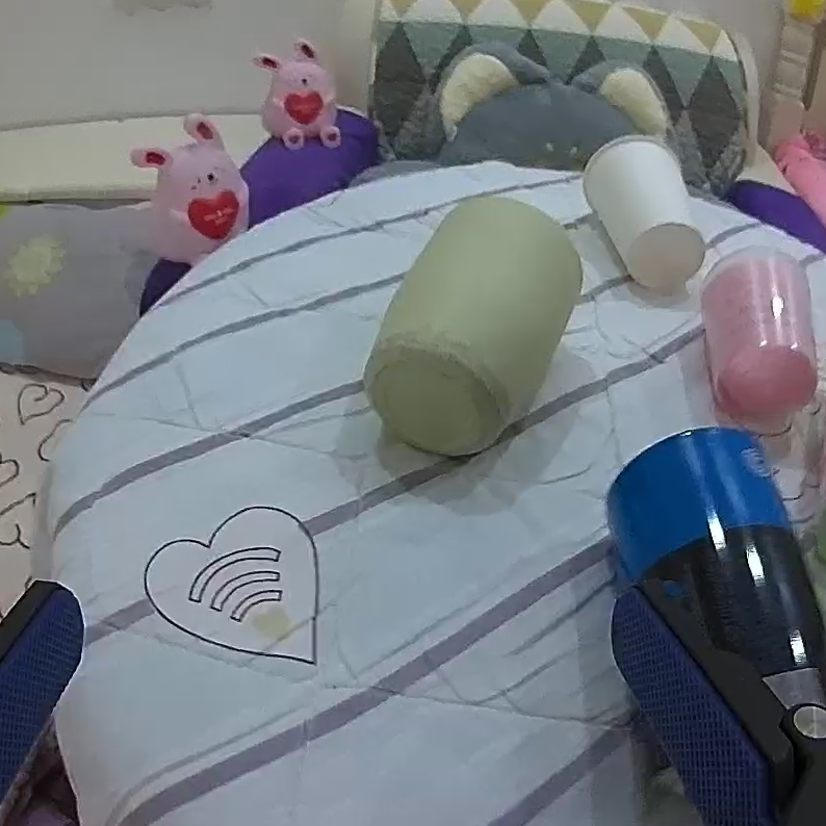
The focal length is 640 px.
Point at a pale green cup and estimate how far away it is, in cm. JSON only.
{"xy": [472, 327], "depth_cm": 23.1}
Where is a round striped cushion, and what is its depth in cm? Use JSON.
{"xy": [358, 706], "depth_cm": 18.3}
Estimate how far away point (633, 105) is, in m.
0.818
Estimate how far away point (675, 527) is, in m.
0.171
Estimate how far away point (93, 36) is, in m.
1.216
